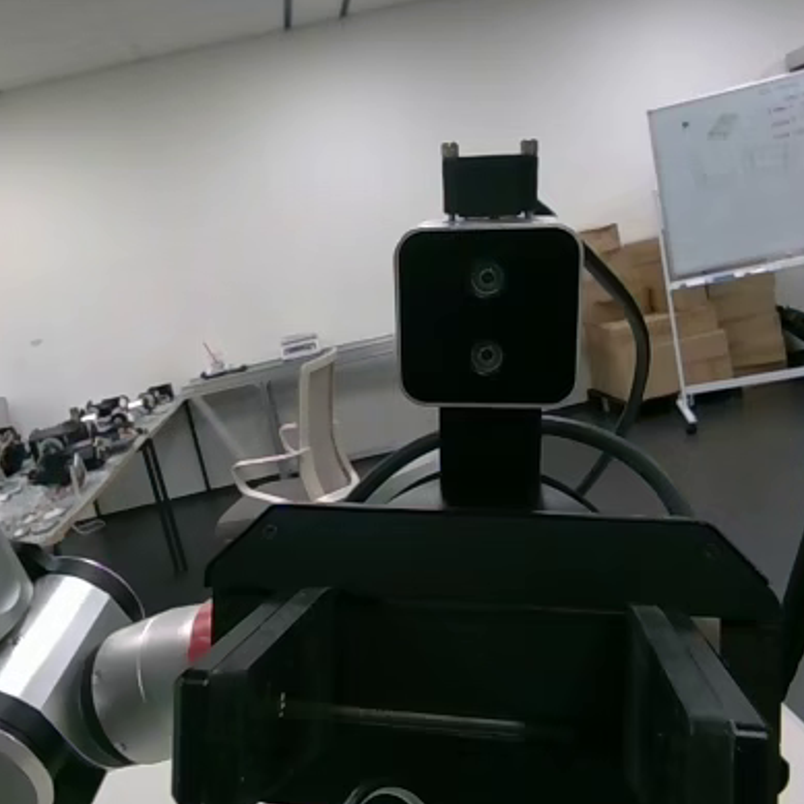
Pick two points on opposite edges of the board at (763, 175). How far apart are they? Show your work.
Physical size: about 89.9 cm
Edge pixels: (746, 87), (779, 257)
Size in the image = sqrt((779 - 746)^2 + (257 - 87)^2) = 173 px
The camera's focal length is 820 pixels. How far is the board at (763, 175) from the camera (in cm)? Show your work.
Depth = focal length * physical size / size in the image = 820 * 89.9 / 173 = 426.1 cm
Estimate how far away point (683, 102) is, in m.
4.238
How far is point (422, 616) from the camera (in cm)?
16.2
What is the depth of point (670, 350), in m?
4.677
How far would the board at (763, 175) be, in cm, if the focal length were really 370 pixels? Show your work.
Depth = focal length * physical size / size in the image = 370 * 89.9 / 173 = 192.3 cm
